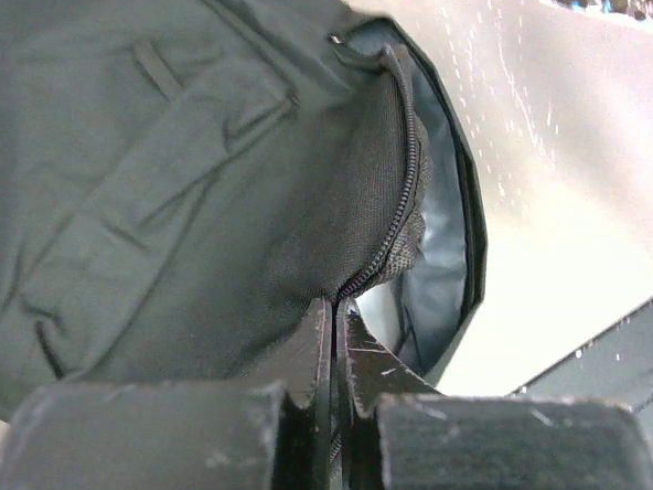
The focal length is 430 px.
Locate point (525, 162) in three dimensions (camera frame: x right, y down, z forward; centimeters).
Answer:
(16.0, -6.6, 34.4)

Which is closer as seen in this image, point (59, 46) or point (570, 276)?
point (59, 46)

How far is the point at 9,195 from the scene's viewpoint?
0.786ft

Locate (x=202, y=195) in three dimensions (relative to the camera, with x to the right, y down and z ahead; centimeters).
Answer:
(-7.5, -2.9, 26.1)

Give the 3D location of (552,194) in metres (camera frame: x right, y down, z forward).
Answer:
(0.182, -0.040, 0.343)

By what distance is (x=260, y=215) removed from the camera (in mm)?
267

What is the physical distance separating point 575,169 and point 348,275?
285mm

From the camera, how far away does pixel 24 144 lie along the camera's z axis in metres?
0.242

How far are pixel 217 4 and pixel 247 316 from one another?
0.190 m

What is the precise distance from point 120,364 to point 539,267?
1.000 feet

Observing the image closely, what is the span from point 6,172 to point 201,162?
0.346 ft

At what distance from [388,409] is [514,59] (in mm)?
392

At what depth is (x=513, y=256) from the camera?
33.2 cm

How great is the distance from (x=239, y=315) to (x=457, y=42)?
0.276m

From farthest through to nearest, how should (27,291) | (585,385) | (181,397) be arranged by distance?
(585,385) > (27,291) > (181,397)

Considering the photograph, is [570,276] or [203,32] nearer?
[203,32]

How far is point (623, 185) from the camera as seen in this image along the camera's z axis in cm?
35.2

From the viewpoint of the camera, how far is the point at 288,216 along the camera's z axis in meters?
0.264

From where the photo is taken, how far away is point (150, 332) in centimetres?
25.9

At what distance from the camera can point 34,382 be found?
0.239 m

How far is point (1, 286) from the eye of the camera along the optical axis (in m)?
0.237

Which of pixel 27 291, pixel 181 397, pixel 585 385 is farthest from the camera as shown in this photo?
pixel 585 385

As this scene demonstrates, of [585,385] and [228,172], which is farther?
[585,385]
